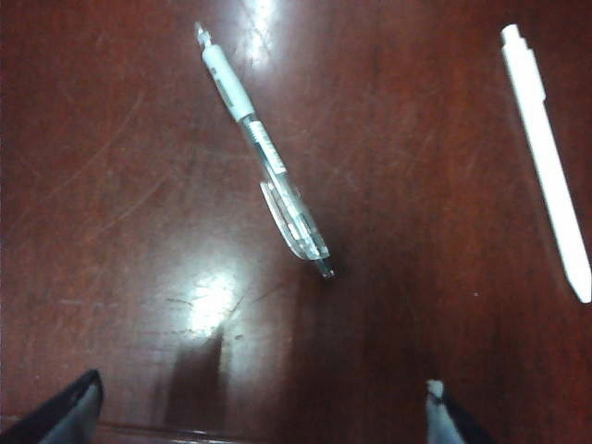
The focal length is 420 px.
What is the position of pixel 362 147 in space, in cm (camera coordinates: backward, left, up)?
(-20.8, -2.9, 3.8)

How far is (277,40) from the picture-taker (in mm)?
217

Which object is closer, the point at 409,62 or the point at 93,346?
the point at 93,346

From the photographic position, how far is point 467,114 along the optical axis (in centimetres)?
21.3

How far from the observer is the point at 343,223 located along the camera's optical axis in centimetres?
20.1

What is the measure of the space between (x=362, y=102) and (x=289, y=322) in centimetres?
11.4

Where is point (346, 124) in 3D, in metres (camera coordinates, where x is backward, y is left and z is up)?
(-0.210, -0.021, 0.049)

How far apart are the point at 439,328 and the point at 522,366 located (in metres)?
0.040

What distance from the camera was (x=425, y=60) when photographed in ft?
0.714

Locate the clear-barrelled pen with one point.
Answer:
(264, 153)

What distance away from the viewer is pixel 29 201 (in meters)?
0.198

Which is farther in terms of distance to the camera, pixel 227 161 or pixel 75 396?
pixel 227 161

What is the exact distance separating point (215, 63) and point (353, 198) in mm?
96

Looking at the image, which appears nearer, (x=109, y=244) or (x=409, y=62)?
(x=109, y=244)

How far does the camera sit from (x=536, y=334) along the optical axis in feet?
0.640

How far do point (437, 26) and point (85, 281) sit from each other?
21.6cm

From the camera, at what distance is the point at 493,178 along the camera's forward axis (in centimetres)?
20.8

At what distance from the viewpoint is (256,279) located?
0.195 metres
